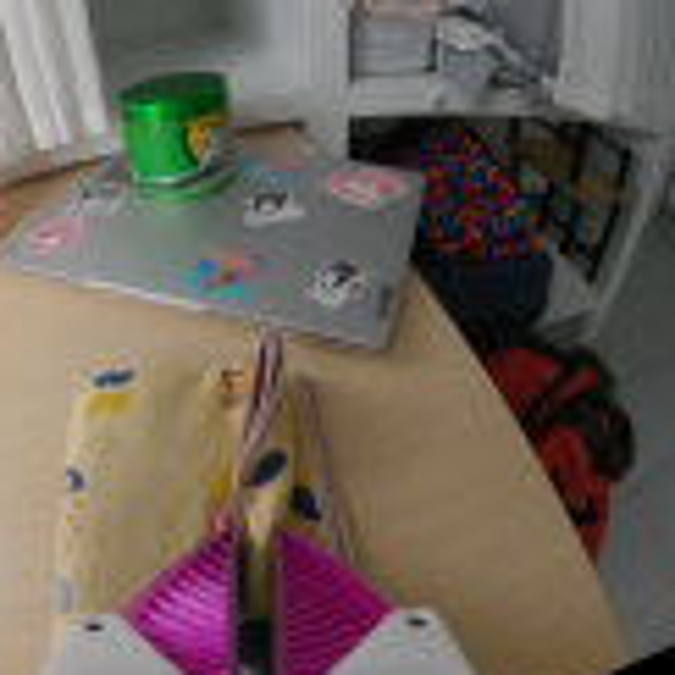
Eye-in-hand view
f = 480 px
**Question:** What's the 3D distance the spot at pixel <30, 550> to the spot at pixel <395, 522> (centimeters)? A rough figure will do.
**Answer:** Somewhere around 17 centimeters.

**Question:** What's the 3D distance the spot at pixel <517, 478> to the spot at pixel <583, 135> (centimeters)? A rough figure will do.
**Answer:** Somewhere around 123 centimeters.

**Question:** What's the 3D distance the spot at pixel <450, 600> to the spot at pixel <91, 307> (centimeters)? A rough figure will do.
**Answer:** Somewhere around 28 centimeters.

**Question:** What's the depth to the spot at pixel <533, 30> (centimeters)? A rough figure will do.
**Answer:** The camera is 48 centimeters from the spot at pixel <533, 30>.

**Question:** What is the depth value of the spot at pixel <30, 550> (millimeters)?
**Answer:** That's 173 millimeters.

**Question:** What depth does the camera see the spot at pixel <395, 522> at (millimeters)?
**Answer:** The depth is 209 millimeters.

